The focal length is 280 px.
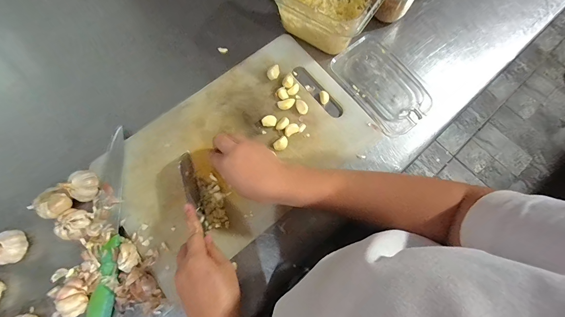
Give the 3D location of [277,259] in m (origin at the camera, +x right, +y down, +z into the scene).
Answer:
(-0.007, 0.149, 0.407)

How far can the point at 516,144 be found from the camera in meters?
1.40

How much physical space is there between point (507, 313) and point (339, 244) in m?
0.26

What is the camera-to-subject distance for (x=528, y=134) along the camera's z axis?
1.42 m

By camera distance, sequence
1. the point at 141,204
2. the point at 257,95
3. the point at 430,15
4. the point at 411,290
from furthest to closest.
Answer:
the point at 430,15, the point at 257,95, the point at 141,204, the point at 411,290

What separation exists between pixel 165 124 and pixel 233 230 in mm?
201

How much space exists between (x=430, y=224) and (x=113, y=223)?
1.382 ft

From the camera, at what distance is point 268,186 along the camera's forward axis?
33.8 centimetres

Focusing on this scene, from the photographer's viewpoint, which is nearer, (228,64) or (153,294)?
(153,294)

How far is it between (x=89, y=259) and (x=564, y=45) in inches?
92.29

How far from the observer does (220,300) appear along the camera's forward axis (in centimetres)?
30.0

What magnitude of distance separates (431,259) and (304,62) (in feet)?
1.24

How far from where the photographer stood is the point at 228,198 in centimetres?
41.4

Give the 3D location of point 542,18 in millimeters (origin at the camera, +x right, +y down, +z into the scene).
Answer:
(484, -260, 518)

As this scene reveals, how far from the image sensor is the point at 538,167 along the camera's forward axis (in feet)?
4.54

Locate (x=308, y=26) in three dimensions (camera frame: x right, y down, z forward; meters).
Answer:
(0.042, -0.211, 0.443)

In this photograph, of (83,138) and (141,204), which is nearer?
(141,204)

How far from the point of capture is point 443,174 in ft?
4.47

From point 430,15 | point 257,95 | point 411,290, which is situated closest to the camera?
point 411,290

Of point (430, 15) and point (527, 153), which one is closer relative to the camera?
point (430, 15)

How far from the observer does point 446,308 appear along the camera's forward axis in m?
0.17

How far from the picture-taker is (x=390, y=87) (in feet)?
1.51

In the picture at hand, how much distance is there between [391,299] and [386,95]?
35.4 cm
